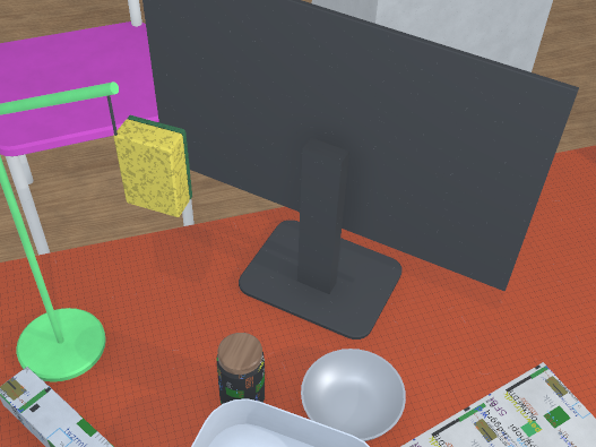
At what distance from the camera does the box seen at (61, 429) appear (millimeters)? Roughly is fine.
Estimated at 976 mm.

At what distance from the camera does the bowl seen at (354, 393) appear (millimeters)? Roughly is fine.
Estimated at 1060 mm.

Quick one: depth of pixel (18, 134) (millimeters)? Roughly is fine.
It's about 1777 mm away.

How far does the monitor seen at (348, 139) lie from the point of view of this shot (millimeters)? Roughly is fine.
It's roughly 977 mm from the lens.

Tell me the distance from the viewpoint to pixel (296, 187). Report lengths in millimeters. Roughly is fine.
1084 mm, roughly.

Say which is nearer to the lens: pixel (382, 206) or pixel (93, 152).
Pixel (382, 206) is closer.

Which has the lower depth value, pixel (278, 429) or pixel (253, 200)?
Pixel (278, 429), it seems.

how far away is the jar seen at (241, 368) from the camera in this shot
Report lengths in millimeters. Roughly is fine.
952 mm, roughly.

